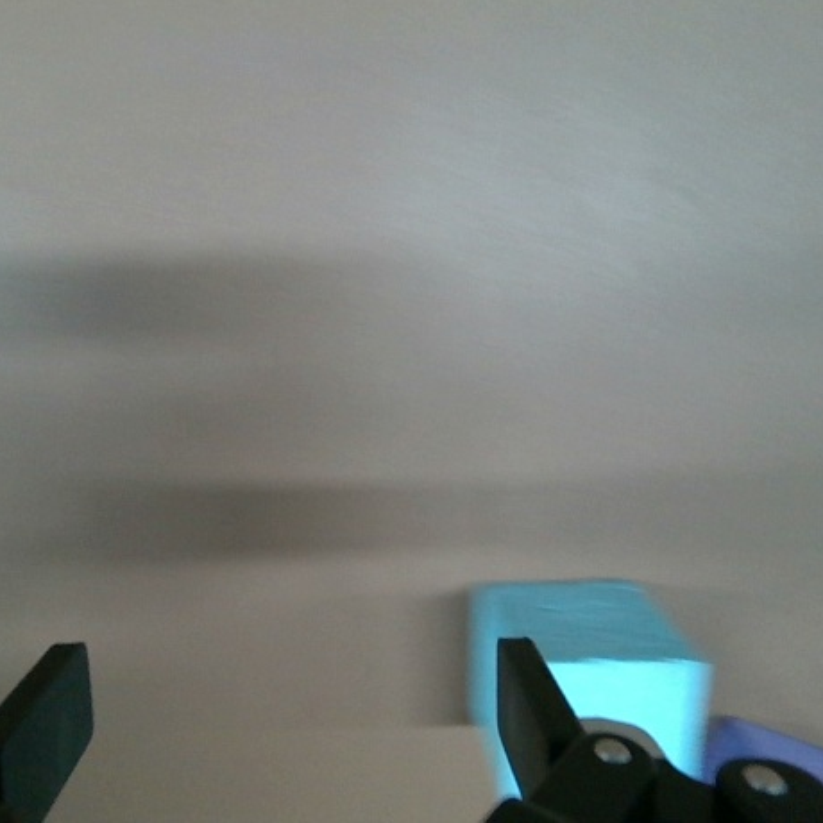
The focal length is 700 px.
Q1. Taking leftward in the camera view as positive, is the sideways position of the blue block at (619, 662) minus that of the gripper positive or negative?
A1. negative

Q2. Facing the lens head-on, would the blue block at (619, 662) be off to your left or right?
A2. left

